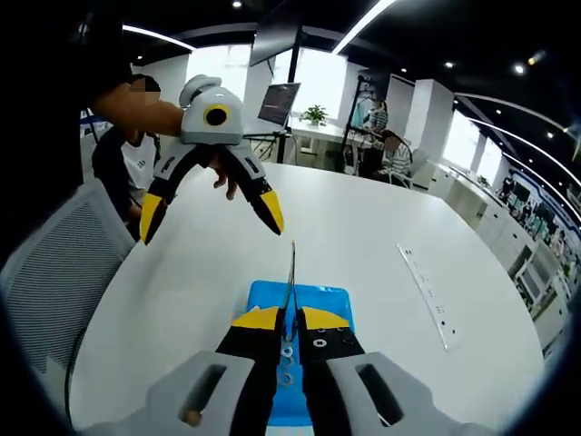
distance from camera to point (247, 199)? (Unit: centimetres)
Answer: 22.1 centimetres.
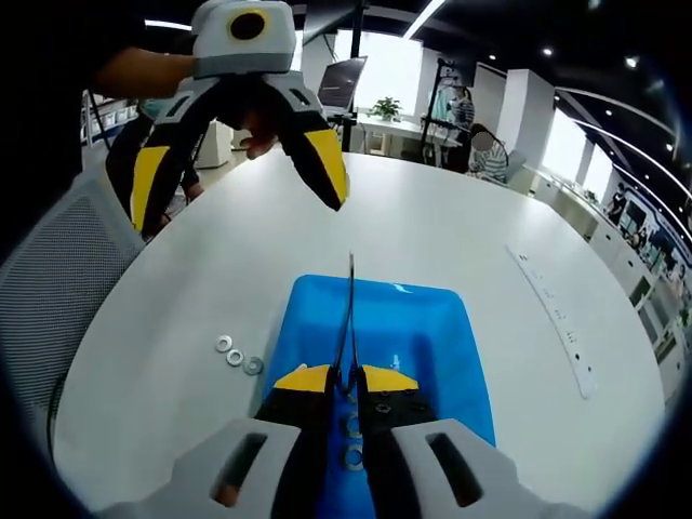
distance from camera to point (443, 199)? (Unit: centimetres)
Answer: 45.2 centimetres.
